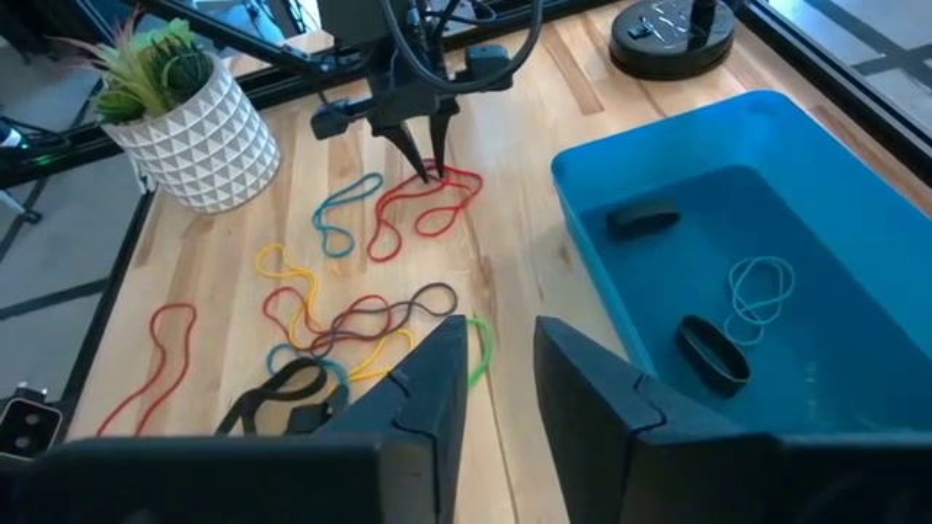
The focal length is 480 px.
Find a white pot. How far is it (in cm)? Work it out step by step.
Pixel: (206, 147)
Edge pixels: (153, 177), (256, 111)
Span in pixels = √((256 − 153)² + (177 − 111)²) = 122 px
Physical span ≈ 12.5 cm
Depth = focal length × physical span ÷ span in pixels = 480 × 12.5 ÷ 122 = 49.2 cm
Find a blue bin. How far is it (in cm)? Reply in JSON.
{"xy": [775, 194], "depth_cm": 38.2}
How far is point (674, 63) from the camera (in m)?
0.486
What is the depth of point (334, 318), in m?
0.410
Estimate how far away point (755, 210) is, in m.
0.379
